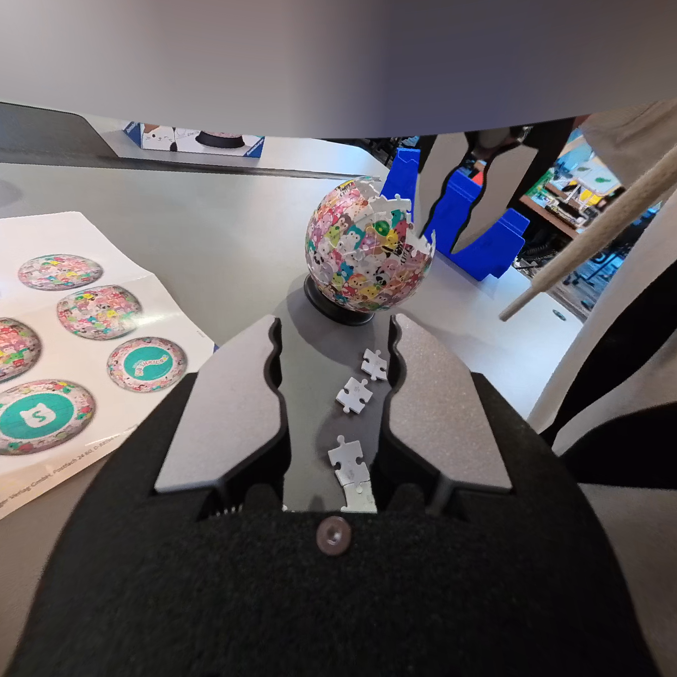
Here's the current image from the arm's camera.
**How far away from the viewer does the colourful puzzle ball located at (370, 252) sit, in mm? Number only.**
230

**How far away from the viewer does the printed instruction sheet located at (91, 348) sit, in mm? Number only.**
185

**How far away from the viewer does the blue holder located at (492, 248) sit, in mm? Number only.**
510

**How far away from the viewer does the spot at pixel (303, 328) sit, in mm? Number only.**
278

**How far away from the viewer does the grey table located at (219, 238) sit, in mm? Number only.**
310

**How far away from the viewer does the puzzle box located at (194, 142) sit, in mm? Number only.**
395

